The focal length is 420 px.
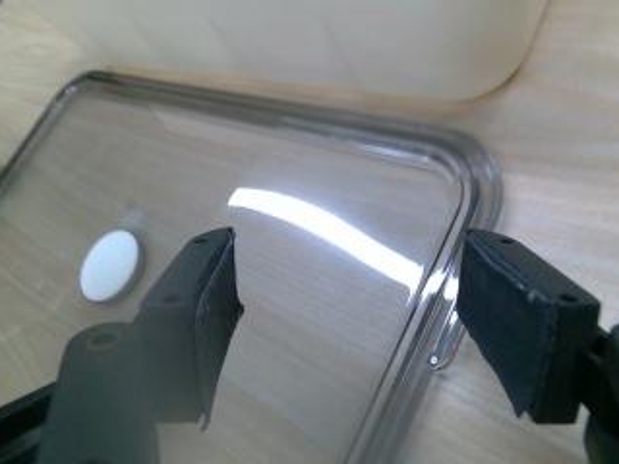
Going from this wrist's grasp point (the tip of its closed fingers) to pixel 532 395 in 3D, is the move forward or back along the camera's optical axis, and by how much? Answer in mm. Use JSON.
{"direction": "back", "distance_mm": 40}

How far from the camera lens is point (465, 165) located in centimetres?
15.4

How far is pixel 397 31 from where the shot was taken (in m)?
0.14

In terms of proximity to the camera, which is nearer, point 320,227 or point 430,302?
point 430,302

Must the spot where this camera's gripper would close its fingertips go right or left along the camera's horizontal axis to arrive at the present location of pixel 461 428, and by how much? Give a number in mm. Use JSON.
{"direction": "right", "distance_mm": 35}

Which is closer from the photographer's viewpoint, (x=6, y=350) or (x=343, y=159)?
(x=343, y=159)

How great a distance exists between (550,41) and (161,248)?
7.40 inches

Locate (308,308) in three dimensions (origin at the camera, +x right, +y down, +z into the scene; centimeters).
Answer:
(0.0, 2.8, 15.7)

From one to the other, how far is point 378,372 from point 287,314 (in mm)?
41

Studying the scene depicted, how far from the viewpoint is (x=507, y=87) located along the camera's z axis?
159 mm

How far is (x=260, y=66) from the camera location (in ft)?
0.66

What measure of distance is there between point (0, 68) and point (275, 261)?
0.40m

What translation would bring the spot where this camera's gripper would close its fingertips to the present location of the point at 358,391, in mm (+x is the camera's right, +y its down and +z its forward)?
(7, 46, 25)

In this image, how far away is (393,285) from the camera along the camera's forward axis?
0.15 metres

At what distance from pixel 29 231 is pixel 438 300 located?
250 mm

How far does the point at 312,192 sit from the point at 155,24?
0.400 ft

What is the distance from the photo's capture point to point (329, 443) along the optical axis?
0.14m

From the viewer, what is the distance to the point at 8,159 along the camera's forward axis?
0.31 meters

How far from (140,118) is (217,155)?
0.257 feet

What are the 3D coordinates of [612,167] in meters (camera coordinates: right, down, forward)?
(0.096, -0.021, 0.132)

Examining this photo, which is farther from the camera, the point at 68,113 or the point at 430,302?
the point at 68,113

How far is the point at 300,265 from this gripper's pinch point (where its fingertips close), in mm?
55

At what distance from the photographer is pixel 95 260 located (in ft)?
0.71

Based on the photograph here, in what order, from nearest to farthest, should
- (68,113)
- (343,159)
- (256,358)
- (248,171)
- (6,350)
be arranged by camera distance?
(256,358), (343,159), (248,171), (6,350), (68,113)

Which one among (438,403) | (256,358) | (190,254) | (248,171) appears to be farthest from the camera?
(248,171)

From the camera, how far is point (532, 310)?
0.233ft

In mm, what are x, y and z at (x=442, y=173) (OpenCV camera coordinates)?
(49, -22, 156)
